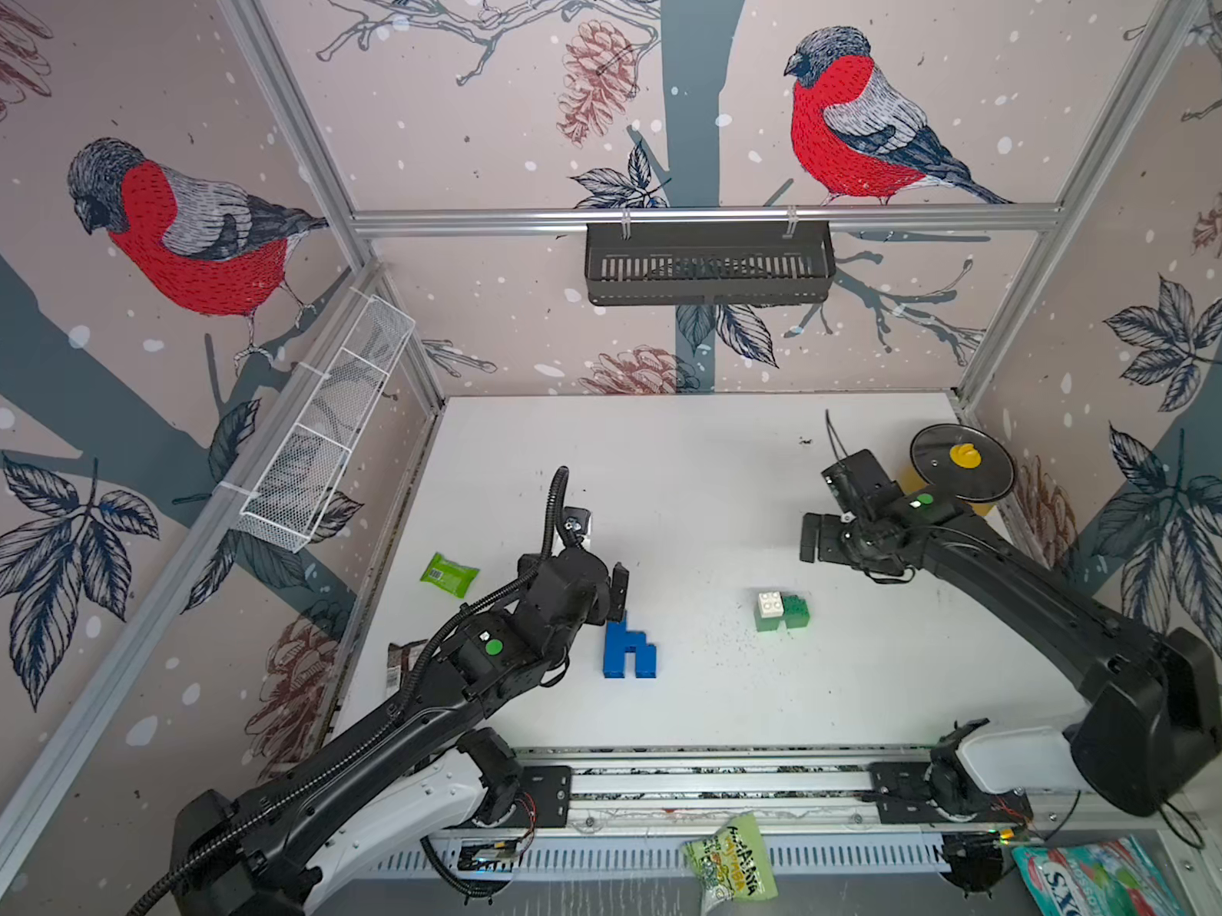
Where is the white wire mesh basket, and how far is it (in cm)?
(283, 510), 72.9 cm
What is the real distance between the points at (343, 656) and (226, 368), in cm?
49.5
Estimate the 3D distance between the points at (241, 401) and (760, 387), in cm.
93.2
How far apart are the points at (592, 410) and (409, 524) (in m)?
0.443
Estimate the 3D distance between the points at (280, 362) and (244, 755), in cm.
53.6
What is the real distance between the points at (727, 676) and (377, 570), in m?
0.661
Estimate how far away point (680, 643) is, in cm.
88.1
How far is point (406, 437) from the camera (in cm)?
119.0
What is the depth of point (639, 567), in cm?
97.2
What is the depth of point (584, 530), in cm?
66.6
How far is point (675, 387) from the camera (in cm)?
126.2
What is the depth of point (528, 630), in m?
0.568
